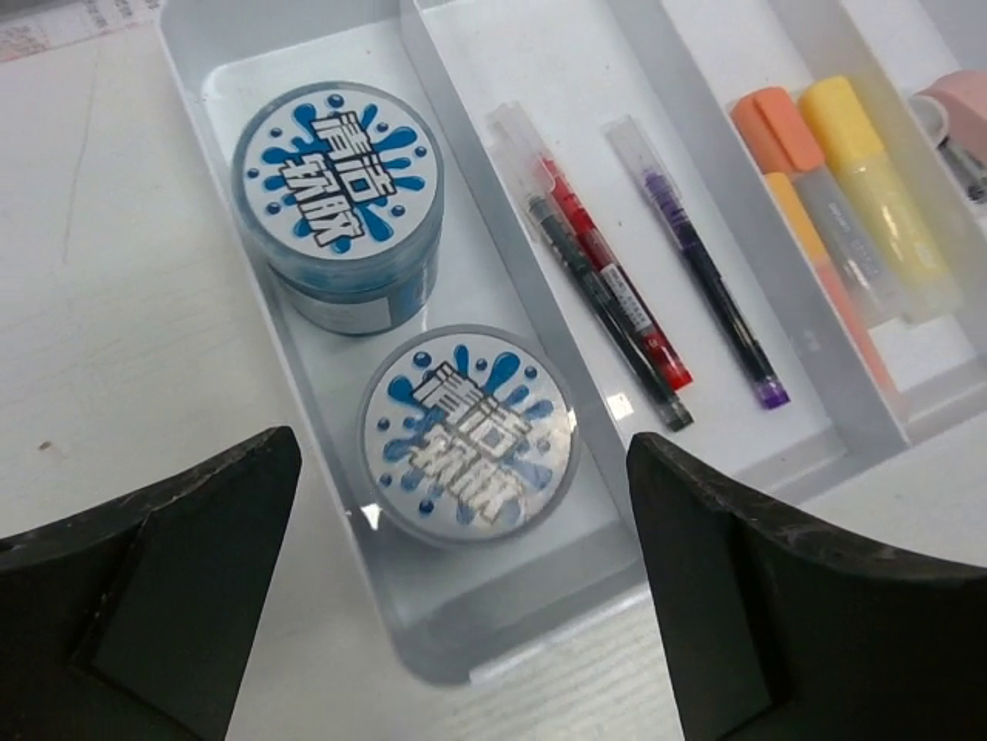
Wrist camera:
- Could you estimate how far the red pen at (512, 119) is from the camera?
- Approximately 26.0 centimetres
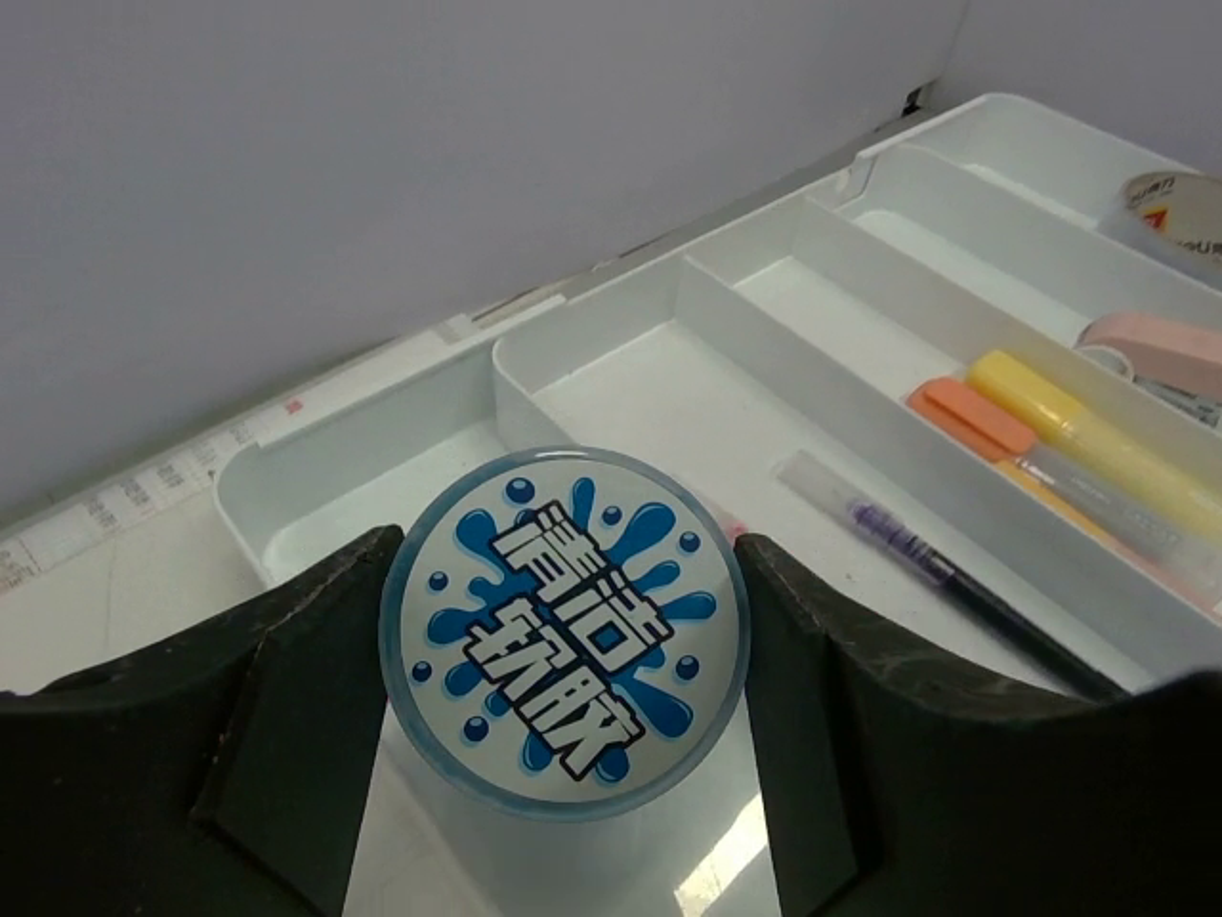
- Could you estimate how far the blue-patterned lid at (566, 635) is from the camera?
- Approximately 12.4 centimetres
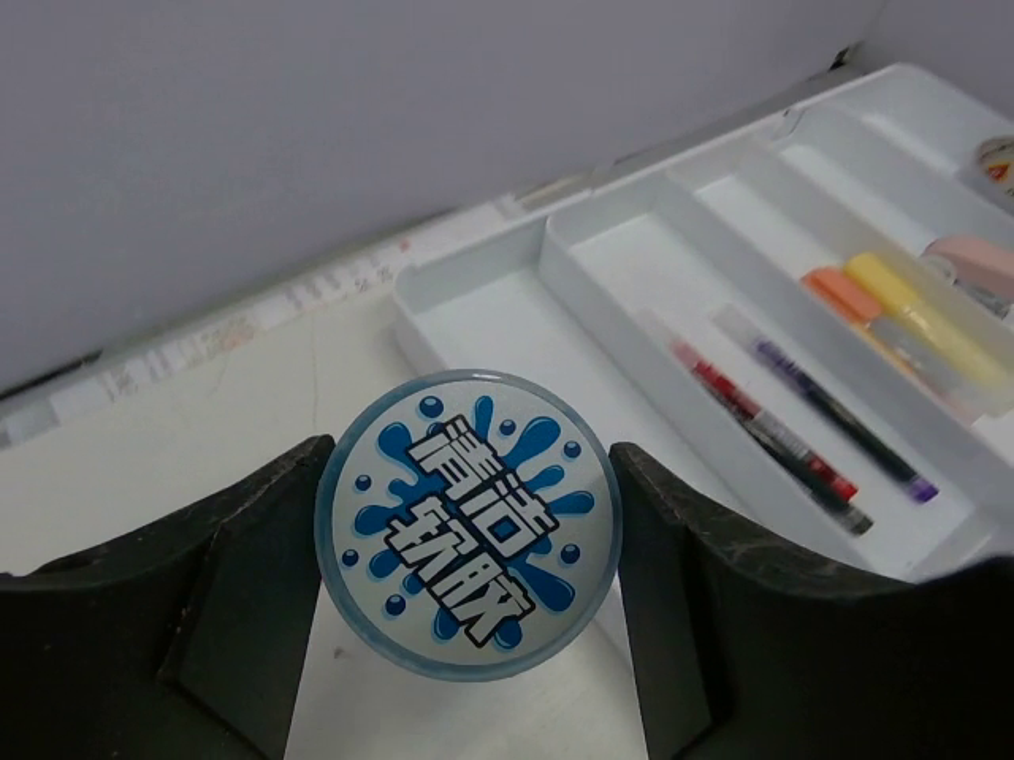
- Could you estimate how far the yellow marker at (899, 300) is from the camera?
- Approximately 35.8 centimetres
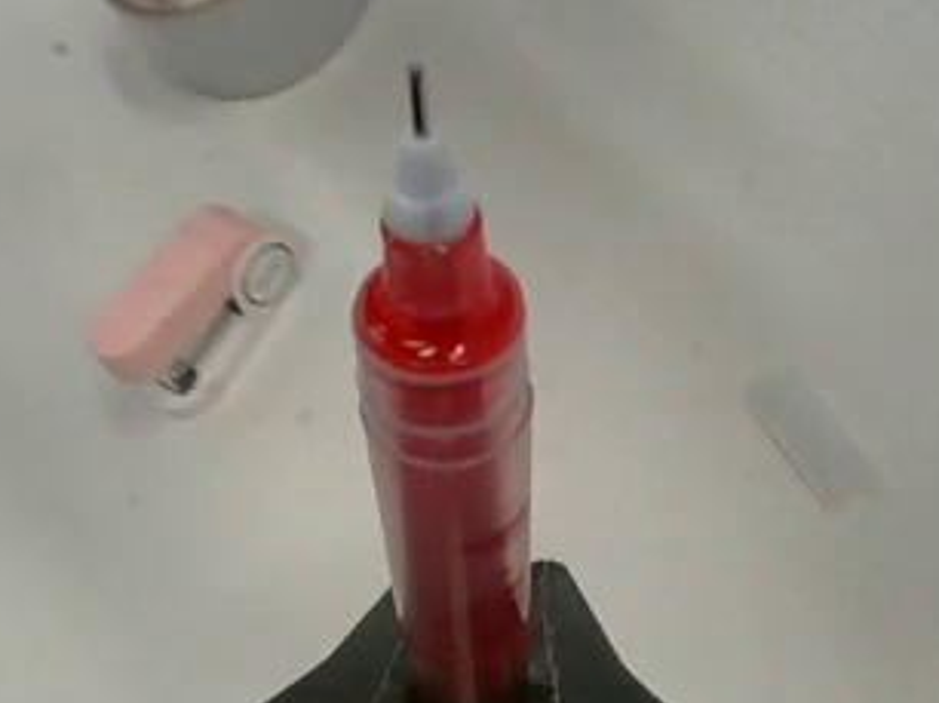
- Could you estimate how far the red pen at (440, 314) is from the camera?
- Approximately 6.2 centimetres
